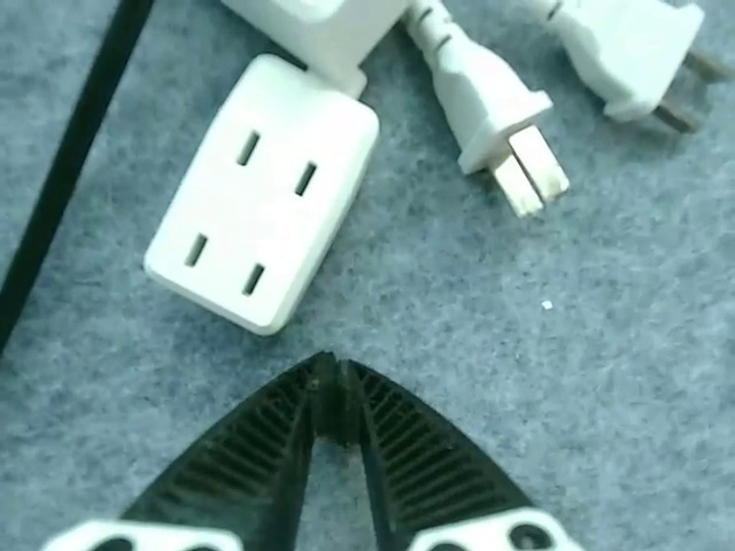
<question>Estimate the real-world distance between the white outlet block at pixel (265, 195) and the two-prong plug at pixel (487, 109). In mm, please.</question>
<answer>47 mm.</answer>
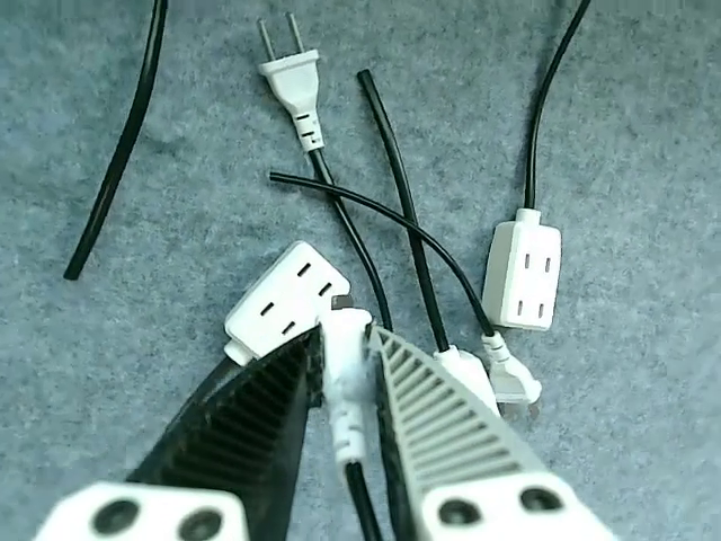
<question>Estimate the real-world distance between the plug at pixel (344, 366) and the socket at pixel (284, 295). In mm, please.</question>
<answer>88 mm.</answer>
